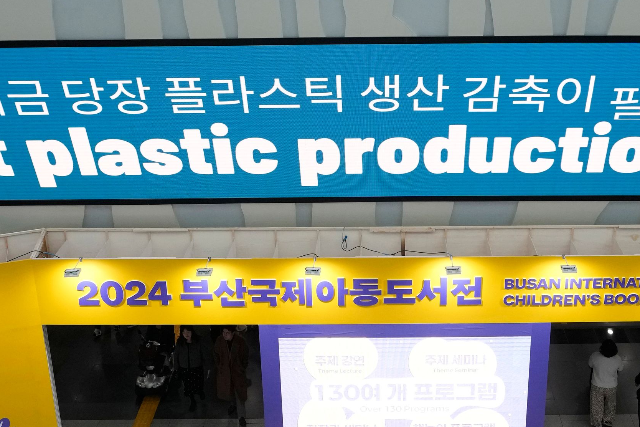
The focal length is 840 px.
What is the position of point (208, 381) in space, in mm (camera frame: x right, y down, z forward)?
(-1339, 2047, 10672)

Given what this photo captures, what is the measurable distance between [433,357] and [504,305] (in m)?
0.91

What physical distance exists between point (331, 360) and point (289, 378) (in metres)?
0.46

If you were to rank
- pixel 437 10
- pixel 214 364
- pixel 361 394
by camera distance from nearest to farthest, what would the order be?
1. pixel 437 10
2. pixel 361 394
3. pixel 214 364

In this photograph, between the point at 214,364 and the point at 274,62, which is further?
the point at 214,364

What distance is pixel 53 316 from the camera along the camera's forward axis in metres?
8.47

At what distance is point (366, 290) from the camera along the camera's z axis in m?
7.94

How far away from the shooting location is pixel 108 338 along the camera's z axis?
12.0 meters

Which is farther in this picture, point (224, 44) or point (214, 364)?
point (214, 364)

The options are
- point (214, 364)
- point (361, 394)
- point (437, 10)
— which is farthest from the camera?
point (214, 364)

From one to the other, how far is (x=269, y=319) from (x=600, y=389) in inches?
151

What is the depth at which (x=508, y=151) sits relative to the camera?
25.2ft

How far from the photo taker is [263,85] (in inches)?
294

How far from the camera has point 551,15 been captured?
7.05 meters

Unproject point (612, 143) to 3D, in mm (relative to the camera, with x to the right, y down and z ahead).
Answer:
(2722, -644, 7572)

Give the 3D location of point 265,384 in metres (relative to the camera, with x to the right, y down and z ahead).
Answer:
(-0.51, 1.65, 8.43)

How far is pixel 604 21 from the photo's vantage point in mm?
7063

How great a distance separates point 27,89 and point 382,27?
10.4 ft

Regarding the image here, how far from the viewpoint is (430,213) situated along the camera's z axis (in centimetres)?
824

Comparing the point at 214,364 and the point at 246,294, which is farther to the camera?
the point at 214,364

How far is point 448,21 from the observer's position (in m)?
7.12

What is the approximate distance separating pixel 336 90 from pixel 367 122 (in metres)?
0.42

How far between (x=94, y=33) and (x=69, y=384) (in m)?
5.28
